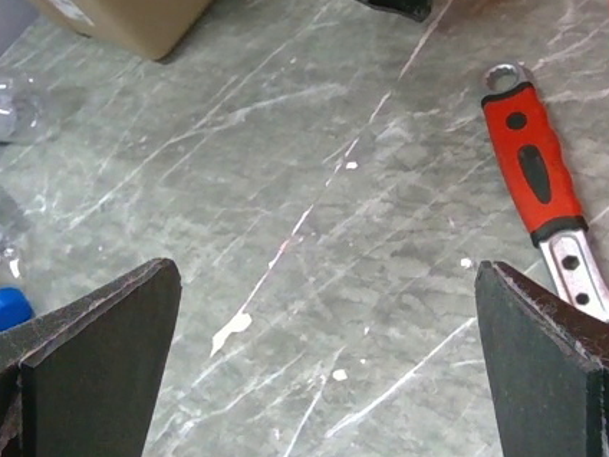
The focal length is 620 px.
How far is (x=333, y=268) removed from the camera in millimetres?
387

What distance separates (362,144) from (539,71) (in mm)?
126

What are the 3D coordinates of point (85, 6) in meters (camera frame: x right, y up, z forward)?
(-0.188, 0.191, 0.540)

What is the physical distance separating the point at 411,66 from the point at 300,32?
0.386ft

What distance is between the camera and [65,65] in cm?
65.4

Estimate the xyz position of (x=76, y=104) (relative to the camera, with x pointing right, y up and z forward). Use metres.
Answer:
(-0.217, 0.119, 0.607)

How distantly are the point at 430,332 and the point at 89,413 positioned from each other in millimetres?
258

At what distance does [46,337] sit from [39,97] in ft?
2.005

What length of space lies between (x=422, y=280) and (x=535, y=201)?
0.252 feet

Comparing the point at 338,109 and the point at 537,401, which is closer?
the point at 537,401

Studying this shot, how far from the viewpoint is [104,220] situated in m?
0.505

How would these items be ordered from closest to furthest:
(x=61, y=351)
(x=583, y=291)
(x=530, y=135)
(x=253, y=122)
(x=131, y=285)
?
1. (x=61, y=351)
2. (x=131, y=285)
3. (x=583, y=291)
4. (x=530, y=135)
5. (x=253, y=122)

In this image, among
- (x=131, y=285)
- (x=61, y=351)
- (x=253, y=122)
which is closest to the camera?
(x=61, y=351)

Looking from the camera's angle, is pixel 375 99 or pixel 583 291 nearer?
pixel 583 291

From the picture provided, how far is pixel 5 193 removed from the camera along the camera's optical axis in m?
0.587

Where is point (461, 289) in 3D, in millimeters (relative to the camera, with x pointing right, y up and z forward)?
(88, -34, 343)

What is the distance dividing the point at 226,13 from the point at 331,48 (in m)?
0.139

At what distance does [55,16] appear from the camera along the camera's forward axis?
0.652 m

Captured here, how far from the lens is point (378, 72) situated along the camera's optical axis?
1.481ft

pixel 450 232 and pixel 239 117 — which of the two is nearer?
pixel 450 232

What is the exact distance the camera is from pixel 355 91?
0.453 meters

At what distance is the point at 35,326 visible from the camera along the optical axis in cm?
10.3

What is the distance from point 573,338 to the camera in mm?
91
